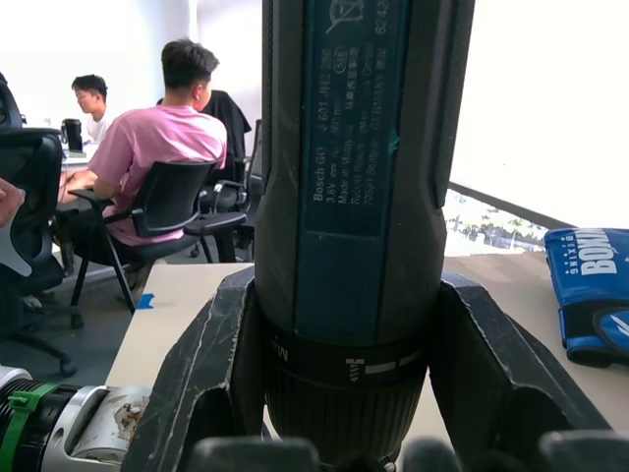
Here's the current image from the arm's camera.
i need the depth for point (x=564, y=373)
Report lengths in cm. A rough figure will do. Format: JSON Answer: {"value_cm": 6}
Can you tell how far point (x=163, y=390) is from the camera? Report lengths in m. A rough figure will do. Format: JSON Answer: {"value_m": 0.06}
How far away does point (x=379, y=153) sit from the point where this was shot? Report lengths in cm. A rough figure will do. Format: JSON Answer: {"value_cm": 6}
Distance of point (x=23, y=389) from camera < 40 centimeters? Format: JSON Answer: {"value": true}
